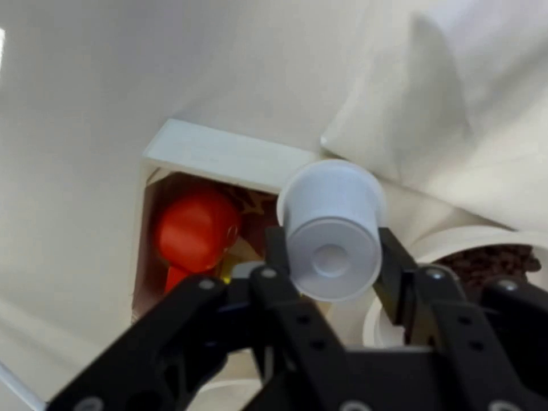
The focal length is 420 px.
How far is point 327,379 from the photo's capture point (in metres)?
0.077

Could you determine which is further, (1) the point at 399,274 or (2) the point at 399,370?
(1) the point at 399,274

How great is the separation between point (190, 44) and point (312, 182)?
12.9 centimetres

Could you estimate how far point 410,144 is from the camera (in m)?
0.271

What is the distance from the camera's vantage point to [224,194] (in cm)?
27.7

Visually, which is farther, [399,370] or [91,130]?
[91,130]

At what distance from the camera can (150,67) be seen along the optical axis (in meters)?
0.254

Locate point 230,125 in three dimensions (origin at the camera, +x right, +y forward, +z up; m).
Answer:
(-0.028, 0.272, 0.052)

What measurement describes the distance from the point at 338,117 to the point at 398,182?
0.062 m

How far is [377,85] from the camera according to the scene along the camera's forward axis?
25.4cm

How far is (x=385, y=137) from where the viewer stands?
0.884 ft

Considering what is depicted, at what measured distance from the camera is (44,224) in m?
0.316

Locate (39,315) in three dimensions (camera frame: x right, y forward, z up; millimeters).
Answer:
(-212, 367, -100)

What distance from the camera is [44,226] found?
1.042ft

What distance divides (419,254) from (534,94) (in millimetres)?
112

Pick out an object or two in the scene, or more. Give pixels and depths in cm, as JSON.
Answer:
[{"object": "small white cup", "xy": [331, 259], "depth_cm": 16.0}]

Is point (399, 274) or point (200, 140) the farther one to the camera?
point (200, 140)

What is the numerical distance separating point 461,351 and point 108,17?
247mm
